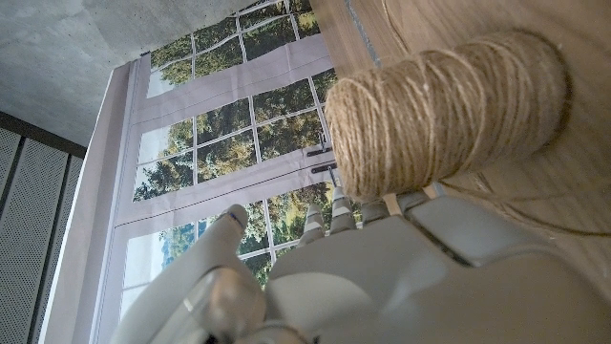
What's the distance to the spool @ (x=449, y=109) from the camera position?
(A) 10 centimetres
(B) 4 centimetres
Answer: A
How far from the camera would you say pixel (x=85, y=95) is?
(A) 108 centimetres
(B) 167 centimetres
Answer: A
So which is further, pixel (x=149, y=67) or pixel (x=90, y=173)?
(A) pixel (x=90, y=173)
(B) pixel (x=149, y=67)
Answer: B
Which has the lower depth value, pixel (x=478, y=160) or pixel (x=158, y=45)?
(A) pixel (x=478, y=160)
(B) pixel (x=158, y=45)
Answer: A
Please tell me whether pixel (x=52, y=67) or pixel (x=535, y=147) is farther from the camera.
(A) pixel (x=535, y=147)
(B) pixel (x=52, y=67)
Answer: B
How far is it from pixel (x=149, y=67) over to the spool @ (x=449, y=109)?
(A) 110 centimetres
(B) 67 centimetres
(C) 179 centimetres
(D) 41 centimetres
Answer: A
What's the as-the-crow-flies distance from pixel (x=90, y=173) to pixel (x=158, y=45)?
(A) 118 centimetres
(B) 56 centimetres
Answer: B
